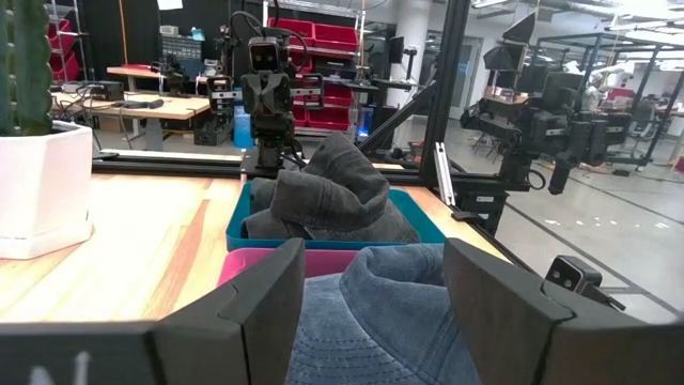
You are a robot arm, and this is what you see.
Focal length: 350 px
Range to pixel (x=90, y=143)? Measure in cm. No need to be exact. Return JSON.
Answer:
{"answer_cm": 43}
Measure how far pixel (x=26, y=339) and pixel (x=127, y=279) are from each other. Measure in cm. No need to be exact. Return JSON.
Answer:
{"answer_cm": 42}
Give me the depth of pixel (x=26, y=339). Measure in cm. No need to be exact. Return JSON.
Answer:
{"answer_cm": 3}
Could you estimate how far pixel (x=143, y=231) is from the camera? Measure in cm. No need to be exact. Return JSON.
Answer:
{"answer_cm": 49}
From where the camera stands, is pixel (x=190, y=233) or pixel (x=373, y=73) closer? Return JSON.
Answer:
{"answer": "pixel (x=190, y=233)"}
